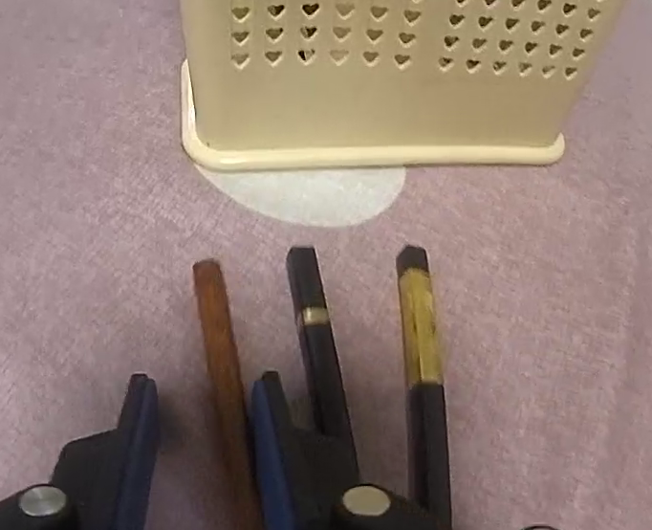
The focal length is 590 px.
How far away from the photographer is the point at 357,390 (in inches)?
5.36

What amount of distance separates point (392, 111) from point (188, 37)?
0.063 m

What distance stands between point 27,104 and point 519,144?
0.563 ft

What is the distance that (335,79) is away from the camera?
6.14 inches

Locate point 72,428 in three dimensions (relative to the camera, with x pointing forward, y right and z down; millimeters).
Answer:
(120, -56, 38)

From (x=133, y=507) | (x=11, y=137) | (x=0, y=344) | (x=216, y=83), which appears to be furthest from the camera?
(x=11, y=137)

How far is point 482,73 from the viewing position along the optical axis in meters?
0.161

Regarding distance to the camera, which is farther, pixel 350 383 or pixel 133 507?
pixel 350 383

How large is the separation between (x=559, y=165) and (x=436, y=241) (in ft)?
0.216

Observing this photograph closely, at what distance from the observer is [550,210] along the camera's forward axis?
0.594 ft

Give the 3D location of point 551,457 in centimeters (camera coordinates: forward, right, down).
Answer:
(13.1, 5.7, 4.6)

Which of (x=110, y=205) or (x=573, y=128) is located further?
(x=573, y=128)

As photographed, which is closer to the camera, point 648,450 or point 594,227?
point 648,450

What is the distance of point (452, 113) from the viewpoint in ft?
0.566

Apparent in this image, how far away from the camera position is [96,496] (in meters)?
0.078

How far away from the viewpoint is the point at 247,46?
142 mm

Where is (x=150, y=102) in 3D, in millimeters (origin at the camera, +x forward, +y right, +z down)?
(188, -59, -55)

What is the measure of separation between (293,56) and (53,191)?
0.081 metres

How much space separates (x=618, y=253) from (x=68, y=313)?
165 mm

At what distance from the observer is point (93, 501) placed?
7.6 cm

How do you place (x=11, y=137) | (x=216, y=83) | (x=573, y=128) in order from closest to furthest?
(x=216, y=83) → (x=11, y=137) → (x=573, y=128)

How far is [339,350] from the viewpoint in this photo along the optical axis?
14.2 centimetres
